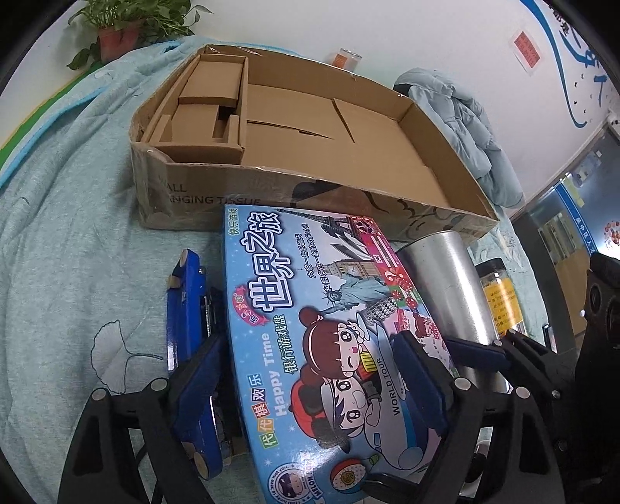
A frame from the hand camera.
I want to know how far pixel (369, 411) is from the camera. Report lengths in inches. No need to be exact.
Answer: 4
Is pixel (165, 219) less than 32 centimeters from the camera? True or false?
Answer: True
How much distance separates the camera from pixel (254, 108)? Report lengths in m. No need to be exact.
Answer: 0.30
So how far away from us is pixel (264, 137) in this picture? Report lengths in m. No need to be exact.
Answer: 0.27
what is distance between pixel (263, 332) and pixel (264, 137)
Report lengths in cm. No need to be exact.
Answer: 25
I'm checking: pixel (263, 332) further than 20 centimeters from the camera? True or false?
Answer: False
